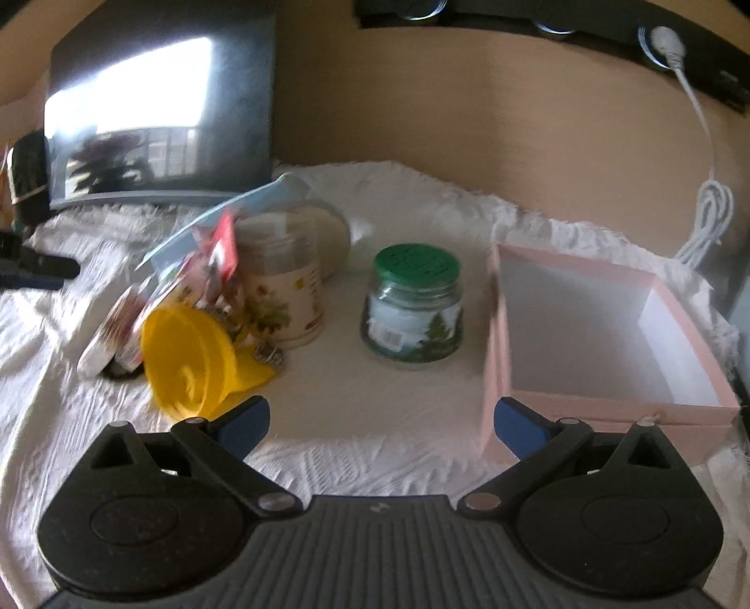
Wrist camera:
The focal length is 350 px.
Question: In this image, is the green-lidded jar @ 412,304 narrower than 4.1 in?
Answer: Yes.

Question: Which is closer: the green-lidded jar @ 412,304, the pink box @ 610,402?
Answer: The pink box.

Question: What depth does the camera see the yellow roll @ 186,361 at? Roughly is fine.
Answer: 9 in.

